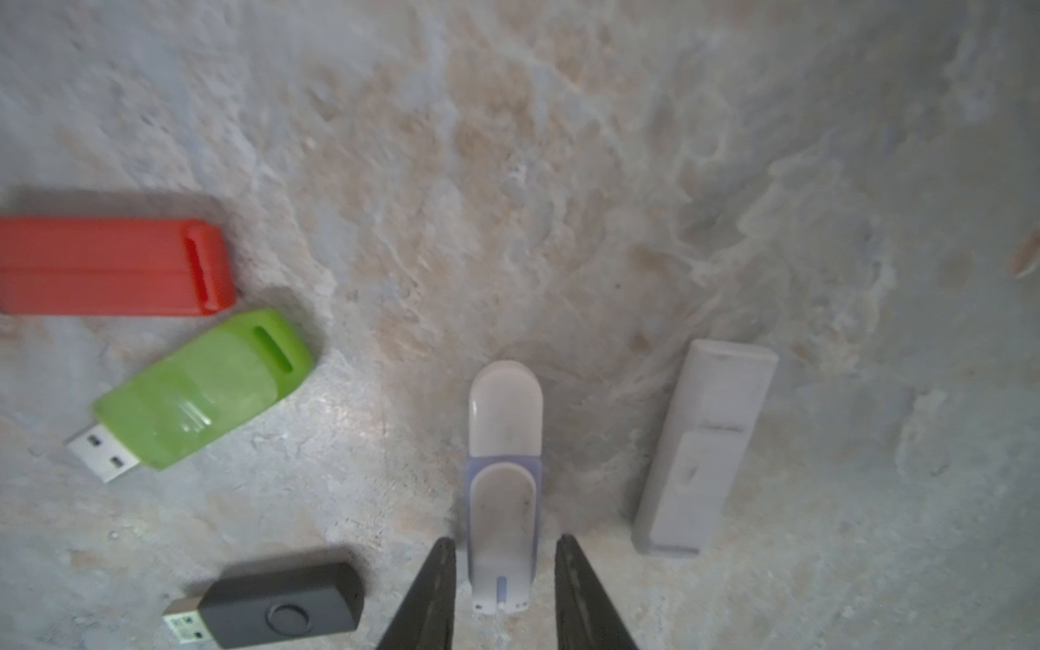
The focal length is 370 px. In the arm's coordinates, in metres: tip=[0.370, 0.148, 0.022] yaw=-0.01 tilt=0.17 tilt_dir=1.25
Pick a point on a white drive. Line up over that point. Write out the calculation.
White drive: pixel (504, 479)
Going straight down, the gripper lands at: (507, 553)
Offset right in the image ≈ -0.001 m
Offset up in the image ≈ 0.024 m
Image right, in the arm's axes = (cos(yaw), sin(yaw)) = (cos(-0.01), sin(-0.01)) = (1.000, -0.010)
Image up, in the arm's axes = (-sin(yaw), cos(yaw)) = (0.010, 1.000)
Move = offset right × image right + offset up × image up = -0.001 × (1.000, -0.010) + 0.024 × (0.010, 1.000) = (-0.001, 0.024) m
Goal = tip + move = (0.370, 0.148) + (-0.001, 0.024) = (0.369, 0.172) m
Distance to move = √((-0.001)² + 0.024²) = 0.024 m
Already lined up (within 0.02 m)? 0.024 ≥ 0.02, so no
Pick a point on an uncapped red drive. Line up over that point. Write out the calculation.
Uncapped red drive: pixel (112, 265)
Going straight down, the gripper lands at: (507, 553)
Offset right in the image ≈ -0.073 m
Offset up in the image ≈ 0.069 m
Image right, in the arm's axes = (cos(yaw), sin(yaw)) = (cos(-0.01), sin(-0.01)) = (1.000, -0.010)
Image up, in the arm's axes = (-sin(yaw), cos(yaw)) = (0.010, 1.000)
Move = offset right × image right + offset up × image up = -0.073 × (1.000, -0.010) + 0.069 × (0.010, 1.000) = (-0.072, 0.070) m
Goal = tip + move = (0.370, 0.148) + (-0.072, 0.070) = (0.298, 0.218) m
Distance to move = √((-0.072)² + 0.070²) = 0.100 m
Already lined up (within 0.02 m)? 0.100 ≥ 0.02, so no
